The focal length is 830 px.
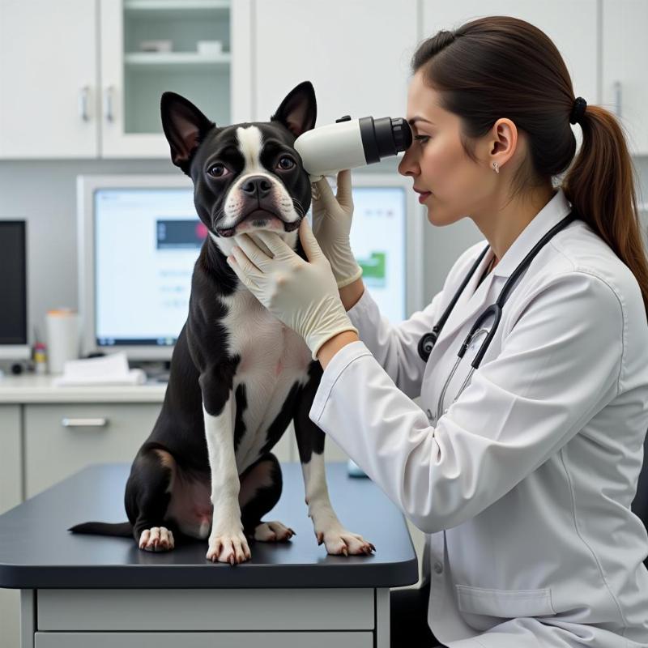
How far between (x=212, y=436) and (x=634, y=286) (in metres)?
0.58

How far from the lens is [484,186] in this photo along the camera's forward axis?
1.23m

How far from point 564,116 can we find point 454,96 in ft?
0.55

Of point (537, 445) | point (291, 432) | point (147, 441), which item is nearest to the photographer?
point (537, 445)

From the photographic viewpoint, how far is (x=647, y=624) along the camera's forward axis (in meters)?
1.10

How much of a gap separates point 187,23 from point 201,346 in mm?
2304

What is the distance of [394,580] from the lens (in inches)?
40.4

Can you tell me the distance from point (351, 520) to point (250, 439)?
0.76ft

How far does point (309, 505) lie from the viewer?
1.14 m

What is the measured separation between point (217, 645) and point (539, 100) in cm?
86

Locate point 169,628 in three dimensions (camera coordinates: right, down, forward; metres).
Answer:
(-0.19, 0.38, 1.05)

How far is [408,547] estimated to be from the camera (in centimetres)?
110

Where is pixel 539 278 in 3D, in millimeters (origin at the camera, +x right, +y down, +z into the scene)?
(290, -61, 1114)

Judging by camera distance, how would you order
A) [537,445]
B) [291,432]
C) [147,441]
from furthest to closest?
1. [291,432]
2. [147,441]
3. [537,445]

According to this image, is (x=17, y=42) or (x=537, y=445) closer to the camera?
(x=537, y=445)

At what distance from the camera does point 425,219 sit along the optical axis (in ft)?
9.73

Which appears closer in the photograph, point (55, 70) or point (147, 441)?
point (147, 441)

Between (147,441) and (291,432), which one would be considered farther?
(291,432)

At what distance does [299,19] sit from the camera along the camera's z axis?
2.79 m

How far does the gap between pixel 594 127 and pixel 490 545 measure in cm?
62

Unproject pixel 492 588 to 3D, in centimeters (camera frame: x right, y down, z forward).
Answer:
(23, 35, 111)

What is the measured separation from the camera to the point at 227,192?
1062mm

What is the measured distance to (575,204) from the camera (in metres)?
1.22
